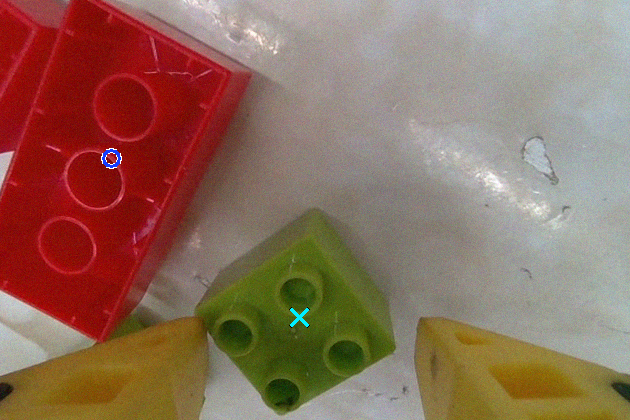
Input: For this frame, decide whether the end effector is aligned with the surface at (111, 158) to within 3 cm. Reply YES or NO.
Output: NO
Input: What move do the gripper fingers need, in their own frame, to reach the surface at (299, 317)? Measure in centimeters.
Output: Left 0.3 cm, then up 0.9 cm, then back 0.3 cm
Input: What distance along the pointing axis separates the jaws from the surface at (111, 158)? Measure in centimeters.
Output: 0.8 cm
